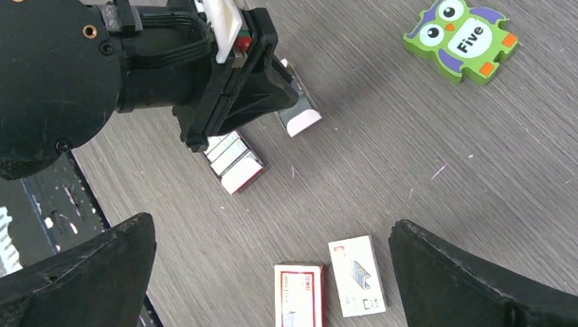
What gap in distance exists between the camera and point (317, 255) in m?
0.334

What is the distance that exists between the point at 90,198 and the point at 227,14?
30.0 centimetres

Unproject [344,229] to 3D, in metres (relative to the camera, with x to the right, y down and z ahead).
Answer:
(0.044, 0.052, 0.329)

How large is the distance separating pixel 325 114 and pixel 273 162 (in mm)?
60

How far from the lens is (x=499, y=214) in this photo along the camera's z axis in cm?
29.8

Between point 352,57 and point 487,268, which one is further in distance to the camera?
point 352,57

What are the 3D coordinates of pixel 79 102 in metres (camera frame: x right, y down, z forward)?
(-0.068, -0.020, 0.130)

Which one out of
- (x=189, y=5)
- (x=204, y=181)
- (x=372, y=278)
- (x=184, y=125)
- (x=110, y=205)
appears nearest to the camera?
(x=372, y=278)

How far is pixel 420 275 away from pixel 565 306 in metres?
0.036

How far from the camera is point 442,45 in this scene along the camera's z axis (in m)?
0.305

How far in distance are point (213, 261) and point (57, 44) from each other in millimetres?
266

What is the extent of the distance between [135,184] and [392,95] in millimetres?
249

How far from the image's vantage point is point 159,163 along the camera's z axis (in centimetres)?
38.3

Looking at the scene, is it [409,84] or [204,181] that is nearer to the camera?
[409,84]

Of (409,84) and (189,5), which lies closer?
(189,5)

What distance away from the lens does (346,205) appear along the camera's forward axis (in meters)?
0.330

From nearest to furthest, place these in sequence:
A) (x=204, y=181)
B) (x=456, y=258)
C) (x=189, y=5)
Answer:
1. (x=456, y=258)
2. (x=189, y=5)
3. (x=204, y=181)

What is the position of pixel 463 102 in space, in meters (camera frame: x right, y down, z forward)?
(0.131, -0.046, 0.311)

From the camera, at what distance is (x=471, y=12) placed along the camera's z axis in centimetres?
30.0

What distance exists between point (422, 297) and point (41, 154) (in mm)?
118

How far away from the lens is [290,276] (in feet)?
1.061

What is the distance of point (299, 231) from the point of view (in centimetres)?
33.9

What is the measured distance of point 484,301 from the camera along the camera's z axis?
2.31 inches
